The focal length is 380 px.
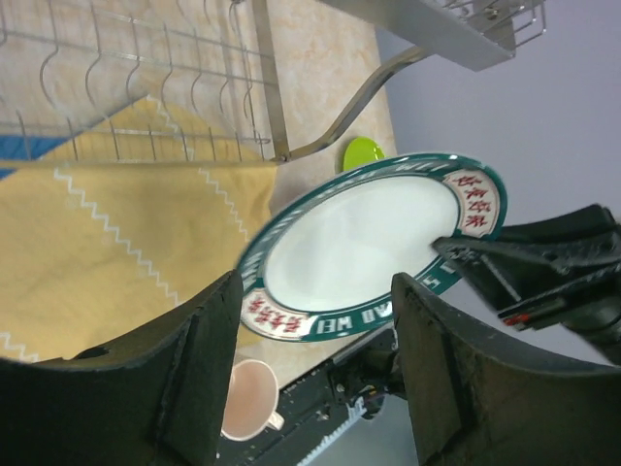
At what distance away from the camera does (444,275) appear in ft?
1.05

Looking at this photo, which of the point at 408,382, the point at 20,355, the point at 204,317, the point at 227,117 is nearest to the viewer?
the point at 204,317

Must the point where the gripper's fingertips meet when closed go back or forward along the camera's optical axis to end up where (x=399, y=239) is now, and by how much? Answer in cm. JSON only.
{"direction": "forward", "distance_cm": 14.2}

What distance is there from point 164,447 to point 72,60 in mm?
462

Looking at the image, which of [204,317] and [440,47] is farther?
[440,47]

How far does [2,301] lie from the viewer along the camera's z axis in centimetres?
33.7

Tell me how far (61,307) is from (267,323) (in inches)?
9.08

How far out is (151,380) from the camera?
70 mm

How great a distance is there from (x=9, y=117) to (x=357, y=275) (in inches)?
14.33

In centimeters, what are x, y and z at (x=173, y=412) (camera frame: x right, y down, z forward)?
(-3.0, 3.8, 7.9)

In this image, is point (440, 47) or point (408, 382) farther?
point (440, 47)

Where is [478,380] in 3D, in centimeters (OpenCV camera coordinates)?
(3.0, 2.7, 6.9)

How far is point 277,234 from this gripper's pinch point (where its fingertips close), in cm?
7.6

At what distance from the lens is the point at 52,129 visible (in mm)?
386

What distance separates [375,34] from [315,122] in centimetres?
32.0

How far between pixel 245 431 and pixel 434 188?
0.35 m

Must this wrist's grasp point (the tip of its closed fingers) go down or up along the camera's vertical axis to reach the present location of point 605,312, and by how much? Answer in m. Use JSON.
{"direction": "down", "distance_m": 0.039}

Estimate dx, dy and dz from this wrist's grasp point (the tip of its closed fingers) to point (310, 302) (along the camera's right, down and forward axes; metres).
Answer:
(-0.005, 0.036, 0.156)

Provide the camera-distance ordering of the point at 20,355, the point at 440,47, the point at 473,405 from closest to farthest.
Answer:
the point at 473,405
the point at 440,47
the point at 20,355

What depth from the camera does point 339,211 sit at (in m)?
0.24

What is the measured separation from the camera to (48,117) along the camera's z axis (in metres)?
0.38

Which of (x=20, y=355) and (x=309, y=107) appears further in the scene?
(x=309, y=107)

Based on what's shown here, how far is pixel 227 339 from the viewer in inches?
4.91

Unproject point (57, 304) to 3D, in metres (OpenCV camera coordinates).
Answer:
(-0.253, 0.069, 0.367)

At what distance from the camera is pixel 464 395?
0.249 feet

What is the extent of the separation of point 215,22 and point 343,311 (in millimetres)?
457

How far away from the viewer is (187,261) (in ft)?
1.53
